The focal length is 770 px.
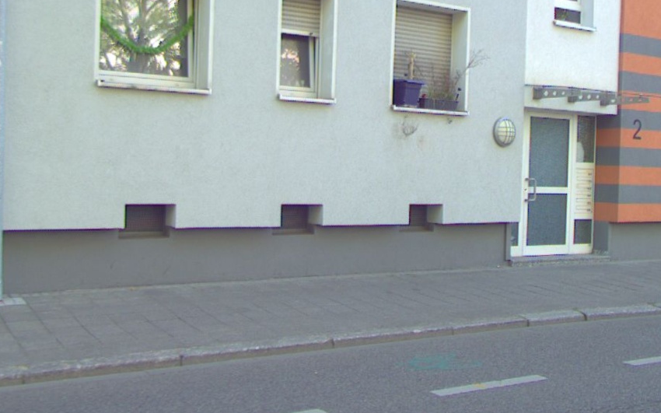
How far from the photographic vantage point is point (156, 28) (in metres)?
8.46

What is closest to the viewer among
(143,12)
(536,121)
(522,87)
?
(143,12)

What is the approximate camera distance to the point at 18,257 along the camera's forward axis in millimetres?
7548

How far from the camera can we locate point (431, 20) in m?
10.4

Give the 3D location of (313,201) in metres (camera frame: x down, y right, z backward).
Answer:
(-0.07, -0.23, -9.34)

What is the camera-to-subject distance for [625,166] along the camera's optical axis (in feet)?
40.3

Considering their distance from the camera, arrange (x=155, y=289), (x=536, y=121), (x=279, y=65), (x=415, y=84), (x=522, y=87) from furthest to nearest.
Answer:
1. (x=536, y=121)
2. (x=522, y=87)
3. (x=415, y=84)
4. (x=279, y=65)
5. (x=155, y=289)

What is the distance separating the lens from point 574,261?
11.4 metres

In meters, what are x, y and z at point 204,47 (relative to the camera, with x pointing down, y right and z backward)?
(-1.68, -1.39, -8.29)

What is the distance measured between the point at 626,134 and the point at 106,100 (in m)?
8.31

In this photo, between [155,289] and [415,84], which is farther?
[415,84]

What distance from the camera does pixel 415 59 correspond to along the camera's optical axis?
10.3 metres

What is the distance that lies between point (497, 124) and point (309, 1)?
10.4 feet

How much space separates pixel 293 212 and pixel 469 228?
8.94ft

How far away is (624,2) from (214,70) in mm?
7108

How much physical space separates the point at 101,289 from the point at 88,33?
2.51 m

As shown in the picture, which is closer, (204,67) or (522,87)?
(204,67)

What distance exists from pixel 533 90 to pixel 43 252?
23.3 feet

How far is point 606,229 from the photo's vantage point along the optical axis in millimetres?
12405

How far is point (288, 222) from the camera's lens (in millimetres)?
9404

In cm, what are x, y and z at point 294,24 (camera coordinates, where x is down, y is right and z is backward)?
(-213, -44, -920)

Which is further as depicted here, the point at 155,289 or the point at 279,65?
the point at 279,65

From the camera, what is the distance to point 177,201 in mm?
8235
